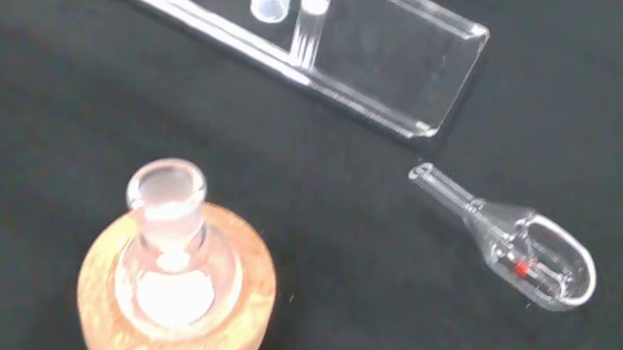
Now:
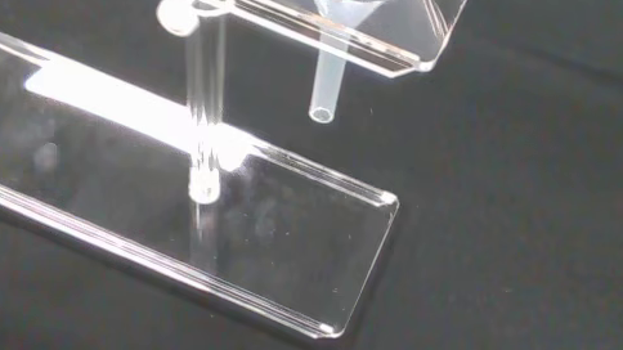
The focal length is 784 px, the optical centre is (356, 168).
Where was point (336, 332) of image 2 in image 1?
[431, 130]
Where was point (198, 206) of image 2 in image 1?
[309, 16]
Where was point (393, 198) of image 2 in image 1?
[482, 31]
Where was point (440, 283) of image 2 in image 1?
[523, 106]
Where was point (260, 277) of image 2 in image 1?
[363, 80]
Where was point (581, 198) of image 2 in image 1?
out of view
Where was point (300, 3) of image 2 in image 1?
out of view
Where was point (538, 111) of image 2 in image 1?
out of view
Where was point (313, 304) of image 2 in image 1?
[409, 107]
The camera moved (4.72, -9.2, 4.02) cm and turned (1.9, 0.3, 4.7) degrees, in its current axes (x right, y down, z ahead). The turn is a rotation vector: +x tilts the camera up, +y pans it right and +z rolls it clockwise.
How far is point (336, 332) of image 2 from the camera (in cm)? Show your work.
In image 1: (431, 130)
Lens distortion: small
Without the rotation = (431, 130) rotated by (-1.9, -0.3, -4.7) degrees = (424, 150)
Disparity in y = 150 − 332 = -182 px
Pixels from centre = 150 − 168 = -18 px
Depth = (focal length × move down − pixels from centre × move ahead) / disparity = (784 × (-9.2) − (-18) × 4.02) / (-182) = (-7212.8 − (-72.36)) / (-182) = -7140.44 / (-182) = 39.2 cm
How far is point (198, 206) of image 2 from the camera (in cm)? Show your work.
In image 1: (309, 16)
Lens distortion: small
Without the rotation = (309, 16) rotated by (-1.9, -0.3, -4.7) degrees = (294, 47)
Disparity in y = 47 − 206 = -159 px
Pixels from centre = 47 − 168 = -121 px
Depth = (focal length × move down − pixels from centre × move ahead) / disparity = (784 × (-9.2) − (-121) × 4.02) / (-159) = (-7212.8 − (-486.42)) / (-159) = -6726.38 / (-159) = 42.3 cm
